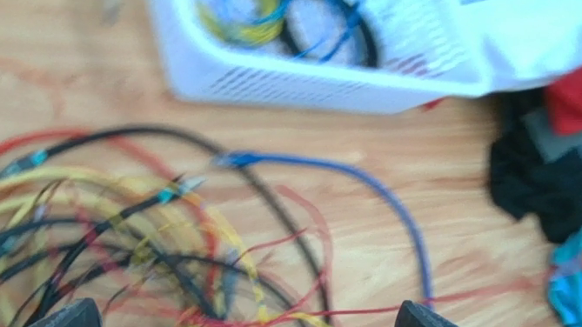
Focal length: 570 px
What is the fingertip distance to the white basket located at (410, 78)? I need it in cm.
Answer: 40.0 centimetres
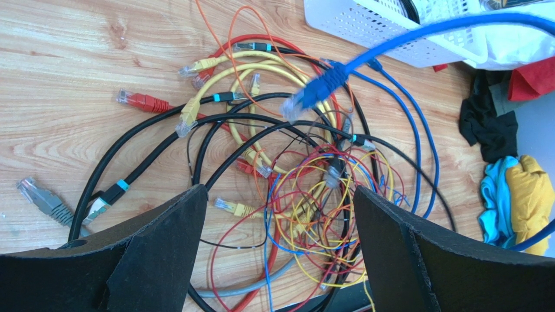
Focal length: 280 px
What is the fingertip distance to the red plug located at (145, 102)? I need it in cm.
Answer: 17.5 centimetres
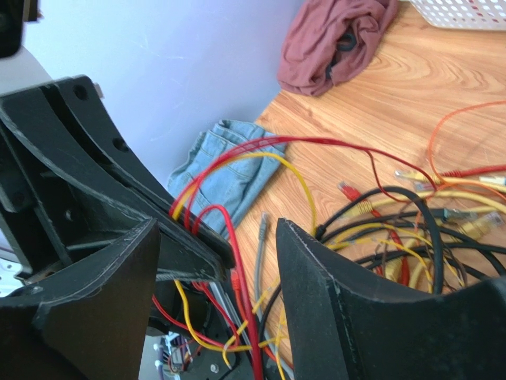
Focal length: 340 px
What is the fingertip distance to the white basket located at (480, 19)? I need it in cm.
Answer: 42.2 centimetres
